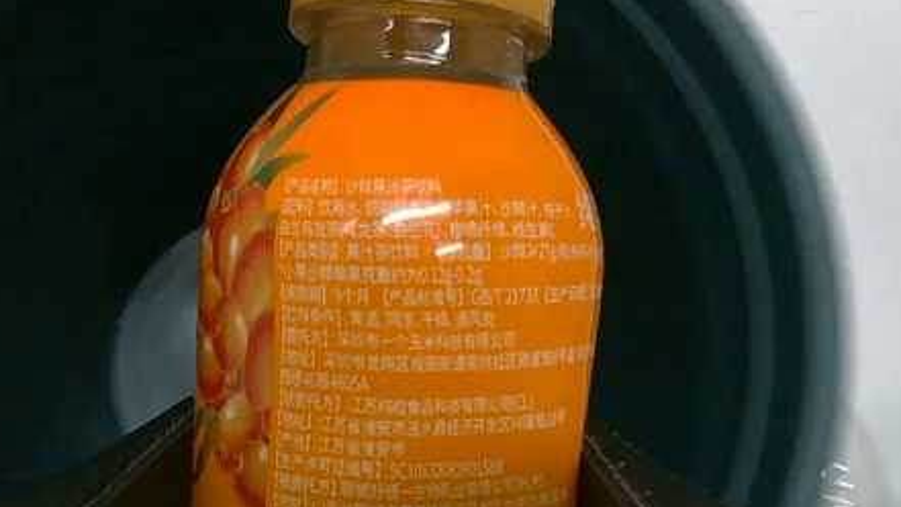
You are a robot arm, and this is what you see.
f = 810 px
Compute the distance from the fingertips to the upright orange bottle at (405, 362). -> 0.05m
